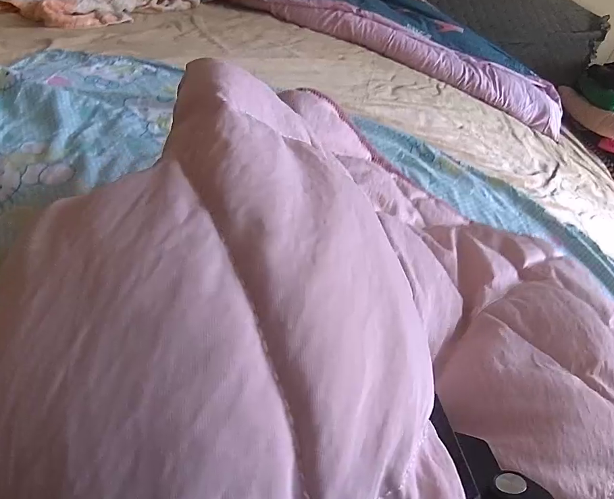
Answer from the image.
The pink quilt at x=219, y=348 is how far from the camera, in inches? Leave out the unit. 2.4
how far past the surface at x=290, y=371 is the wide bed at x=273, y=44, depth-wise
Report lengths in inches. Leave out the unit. 29.4
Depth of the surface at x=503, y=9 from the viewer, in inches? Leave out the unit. 60.8
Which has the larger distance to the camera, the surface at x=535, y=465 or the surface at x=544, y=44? surface at x=544, y=44
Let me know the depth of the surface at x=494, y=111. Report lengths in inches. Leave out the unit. 41.6
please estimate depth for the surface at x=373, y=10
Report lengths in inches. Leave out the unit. 41.4
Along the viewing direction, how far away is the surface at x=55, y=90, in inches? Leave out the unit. 14.5
